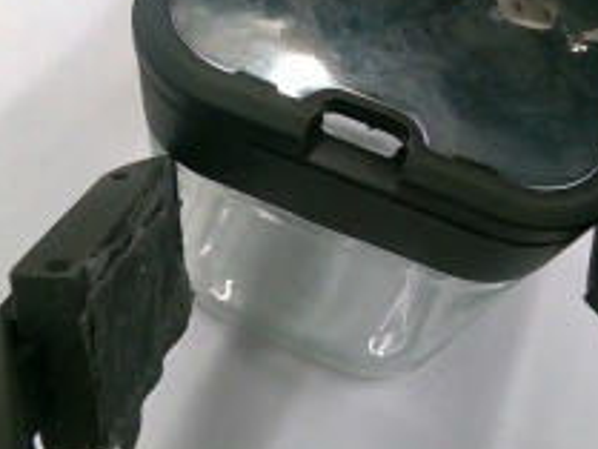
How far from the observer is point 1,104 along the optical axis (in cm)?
17.7

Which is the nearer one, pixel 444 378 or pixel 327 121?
pixel 327 121

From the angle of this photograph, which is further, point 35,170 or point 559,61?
point 35,170

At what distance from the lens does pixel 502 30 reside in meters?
0.102

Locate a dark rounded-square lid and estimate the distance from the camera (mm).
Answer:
[393, 18], 100 mm

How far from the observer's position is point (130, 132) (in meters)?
0.177

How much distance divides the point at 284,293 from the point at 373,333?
0.023 metres

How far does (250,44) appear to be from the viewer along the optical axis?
0.092 m

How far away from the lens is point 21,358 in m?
0.068

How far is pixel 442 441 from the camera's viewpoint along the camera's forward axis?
149 mm

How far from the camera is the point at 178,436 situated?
5.61 inches

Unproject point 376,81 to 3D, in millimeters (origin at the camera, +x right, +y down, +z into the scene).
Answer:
(12, -22, 92)

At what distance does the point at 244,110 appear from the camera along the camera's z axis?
3.43 inches

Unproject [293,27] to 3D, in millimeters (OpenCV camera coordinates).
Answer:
(-1, -31, 96)

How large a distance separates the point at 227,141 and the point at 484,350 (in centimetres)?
10.1

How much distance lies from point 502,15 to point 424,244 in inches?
1.69

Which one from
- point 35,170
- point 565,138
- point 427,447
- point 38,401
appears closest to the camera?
point 38,401
